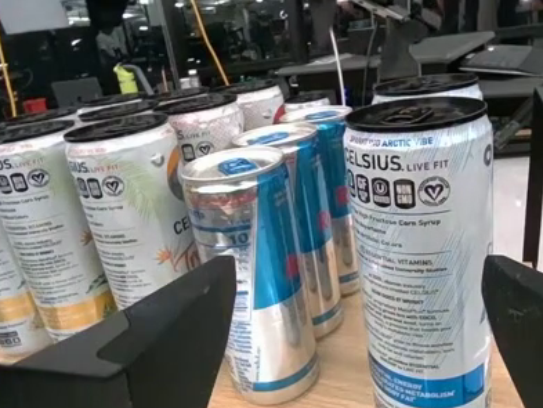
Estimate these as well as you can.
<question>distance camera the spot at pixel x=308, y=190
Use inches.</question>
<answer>Somewhere near 10.1 inches.</answer>
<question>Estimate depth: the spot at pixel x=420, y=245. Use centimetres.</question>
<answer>About 16.1 centimetres from the camera.</answer>
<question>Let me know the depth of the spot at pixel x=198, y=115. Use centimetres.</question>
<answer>Approximately 27.1 centimetres.</answer>
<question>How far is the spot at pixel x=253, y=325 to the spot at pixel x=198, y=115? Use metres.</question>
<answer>The distance is about 0.126 metres.</answer>
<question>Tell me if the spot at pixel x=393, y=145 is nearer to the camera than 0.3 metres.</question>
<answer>Yep</answer>
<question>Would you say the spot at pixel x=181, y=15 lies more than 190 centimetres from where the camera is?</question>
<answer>Yep</answer>
